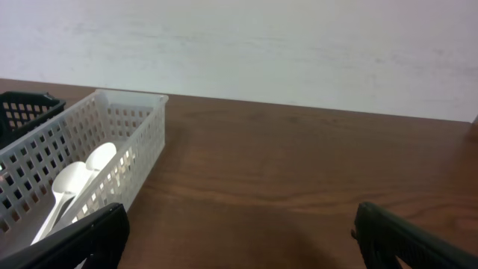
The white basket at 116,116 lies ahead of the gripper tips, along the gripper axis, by 30 cm.
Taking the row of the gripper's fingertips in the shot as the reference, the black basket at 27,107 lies above it.
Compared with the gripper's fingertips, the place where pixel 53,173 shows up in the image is higher.
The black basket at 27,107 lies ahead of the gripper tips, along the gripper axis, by 28 cm.
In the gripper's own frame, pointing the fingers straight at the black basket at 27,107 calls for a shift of 32 cm to the left and 5 cm down.
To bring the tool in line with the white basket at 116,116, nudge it left.
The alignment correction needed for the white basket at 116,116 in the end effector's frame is 20 cm to the left and 7 cm down.
